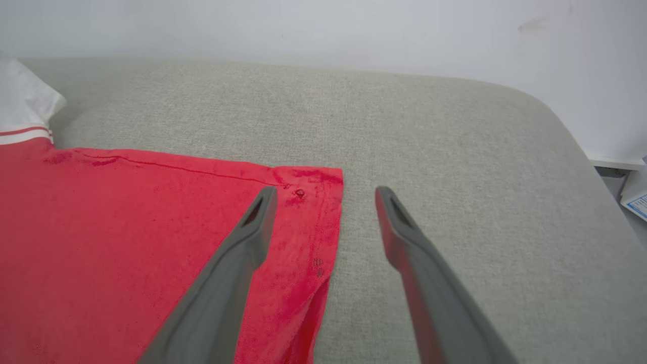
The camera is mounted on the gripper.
Is the gap between the camera and the spot at pixel [440, 31] smaller than 700 millimetres?
Answer:
Yes.
Is the gap between the camera and the spot at pixel [270, 25] smaller than 900 millimetres?
Answer:
Yes.
Is the gap between the camera and the spot at pixel [476, 115] smaller than 200 millimetres?
Answer:
No.
Is the gap between the camera and the spot at pixel [279, 151] smaller than 200 millimetres?
Answer:
No.
Is the gap between the camera and the spot at pixel [233, 84] smaller than 400 millimetres?
Answer:
Yes.
Is the gap between the camera and the spot at pixel [563, 91] smaller than 1000 millimetres?
Answer:
Yes.
Guess how far the spot at pixel [293, 46] is from the lens. In mm, please. Digits only.
Answer:
478
